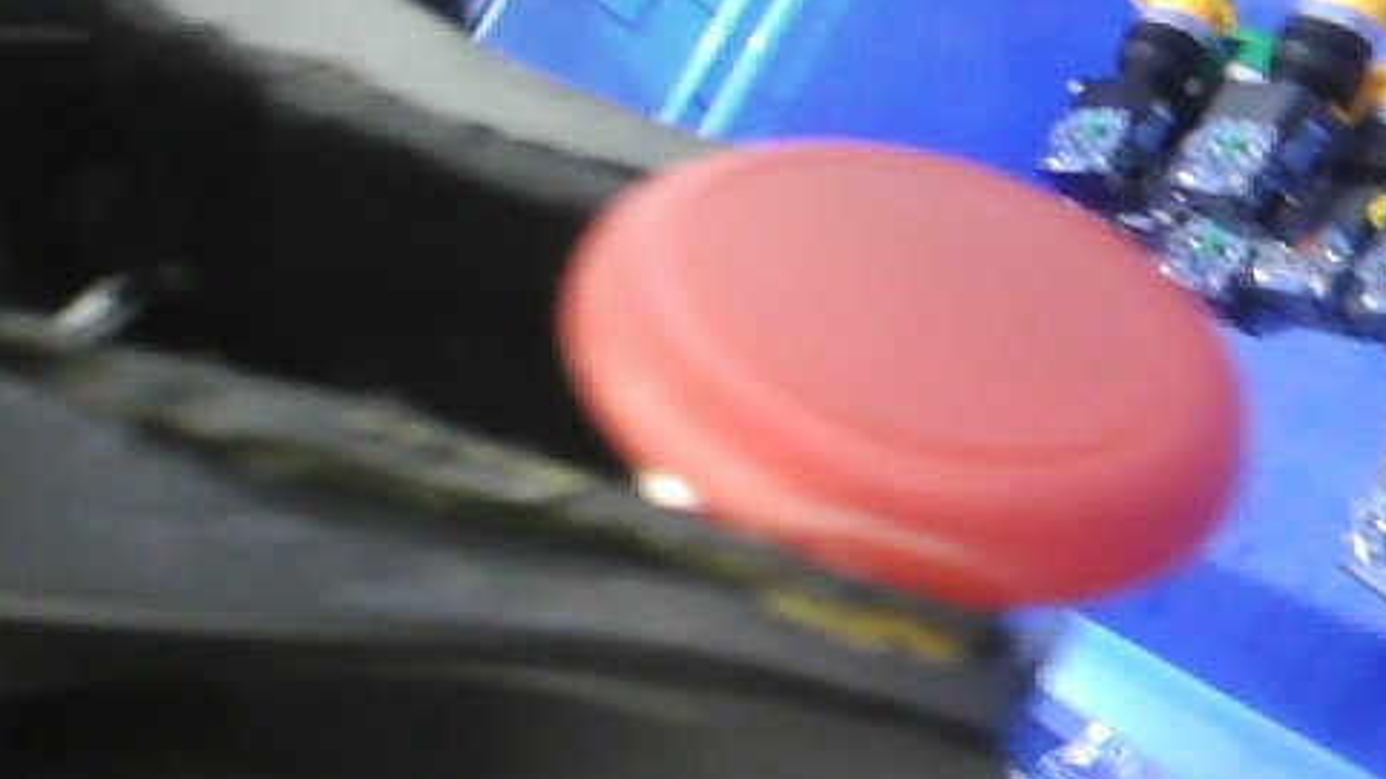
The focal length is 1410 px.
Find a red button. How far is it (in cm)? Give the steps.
Position in the image: (901, 366)
Edges: (569, 273), (1236, 460)
Apparent size = √((1236 - 569)² + (460 - 273)²) = 693 px
Real size ≈ 3.8 cm
Depth = focal length · real size / apparent size = 1410 · 3.8 / 693 = 7.7 cm
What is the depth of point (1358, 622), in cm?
39.8
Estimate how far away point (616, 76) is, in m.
0.908
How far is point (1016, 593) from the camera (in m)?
0.071
